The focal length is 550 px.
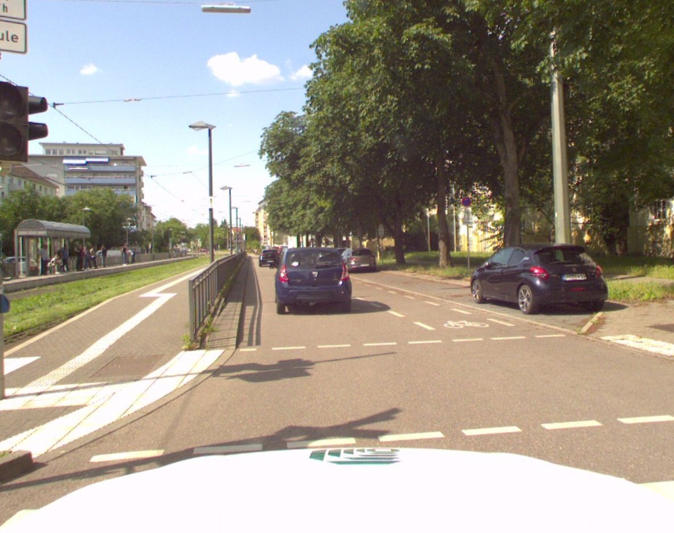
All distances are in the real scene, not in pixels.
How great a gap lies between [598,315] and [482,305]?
3.06 m

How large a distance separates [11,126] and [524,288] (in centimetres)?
951

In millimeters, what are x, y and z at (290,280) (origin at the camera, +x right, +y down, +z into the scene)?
(-960, 274, 11659)

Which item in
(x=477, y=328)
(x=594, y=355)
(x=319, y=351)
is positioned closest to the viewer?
(x=594, y=355)

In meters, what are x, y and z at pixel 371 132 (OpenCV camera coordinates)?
(1.54, -5.83, 24.01)

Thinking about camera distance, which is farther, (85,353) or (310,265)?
(310,265)

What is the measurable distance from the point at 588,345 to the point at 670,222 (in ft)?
115

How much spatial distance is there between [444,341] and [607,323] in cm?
334

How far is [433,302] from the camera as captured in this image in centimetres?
1421

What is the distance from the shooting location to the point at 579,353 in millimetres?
7332

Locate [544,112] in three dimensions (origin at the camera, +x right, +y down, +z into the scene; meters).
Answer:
(7.70, -5.64, 20.06)

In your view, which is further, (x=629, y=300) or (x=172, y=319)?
(x=629, y=300)

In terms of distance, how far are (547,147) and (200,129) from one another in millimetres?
15138

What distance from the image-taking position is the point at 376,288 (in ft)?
65.7

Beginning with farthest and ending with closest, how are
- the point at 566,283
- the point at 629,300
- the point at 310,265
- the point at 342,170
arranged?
the point at 342,170
the point at 629,300
the point at 310,265
the point at 566,283

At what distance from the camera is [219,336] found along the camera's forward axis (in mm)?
8819

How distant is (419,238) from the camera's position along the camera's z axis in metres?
72.2

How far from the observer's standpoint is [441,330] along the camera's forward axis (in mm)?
9393

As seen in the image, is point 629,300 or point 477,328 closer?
point 477,328

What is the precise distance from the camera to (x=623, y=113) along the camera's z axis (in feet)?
56.0

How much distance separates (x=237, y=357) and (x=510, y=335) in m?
4.30

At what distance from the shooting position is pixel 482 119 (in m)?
25.7

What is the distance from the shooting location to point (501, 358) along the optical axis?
7132mm
